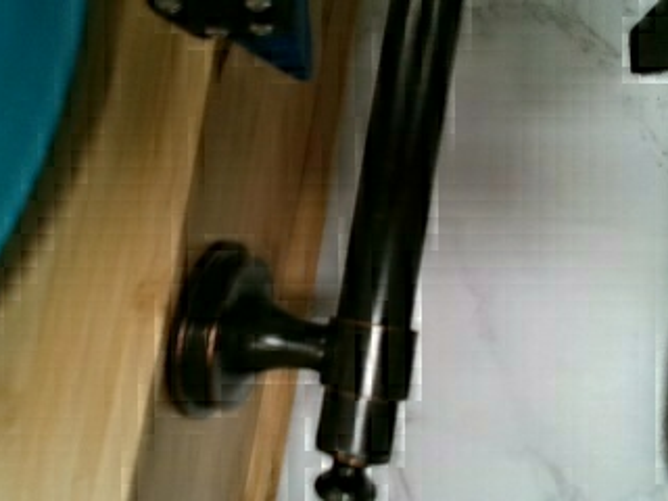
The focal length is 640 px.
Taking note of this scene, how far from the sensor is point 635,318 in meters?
0.238

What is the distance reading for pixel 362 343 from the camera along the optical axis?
0.168m

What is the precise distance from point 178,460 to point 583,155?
183mm

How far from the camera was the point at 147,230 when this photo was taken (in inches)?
5.67

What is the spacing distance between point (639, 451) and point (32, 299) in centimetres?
20.8

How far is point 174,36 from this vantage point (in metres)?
0.148

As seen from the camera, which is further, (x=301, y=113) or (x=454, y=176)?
(x=454, y=176)

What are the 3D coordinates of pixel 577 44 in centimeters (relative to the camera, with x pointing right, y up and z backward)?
(9.6, 8.2, -25.5)

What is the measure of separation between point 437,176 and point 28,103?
166 millimetres

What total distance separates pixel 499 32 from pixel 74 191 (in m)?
0.187

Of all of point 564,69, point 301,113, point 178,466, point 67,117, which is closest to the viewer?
point 67,117

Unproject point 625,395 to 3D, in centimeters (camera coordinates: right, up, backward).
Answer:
(10.7, -5.3, -23.6)

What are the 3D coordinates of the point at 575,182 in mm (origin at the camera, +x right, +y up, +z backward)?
(93, 26, -249)

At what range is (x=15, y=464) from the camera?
14.5 centimetres

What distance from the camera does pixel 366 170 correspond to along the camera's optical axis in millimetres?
178

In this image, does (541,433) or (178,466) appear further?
(541,433)

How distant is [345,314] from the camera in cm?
17.2

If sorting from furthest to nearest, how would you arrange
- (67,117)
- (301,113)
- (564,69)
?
(564,69) > (301,113) > (67,117)

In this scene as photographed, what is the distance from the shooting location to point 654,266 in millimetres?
238

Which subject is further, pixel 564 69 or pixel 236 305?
pixel 564 69

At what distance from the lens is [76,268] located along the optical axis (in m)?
0.147

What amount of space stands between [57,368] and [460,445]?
0.523 ft

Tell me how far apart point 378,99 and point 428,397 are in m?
0.127
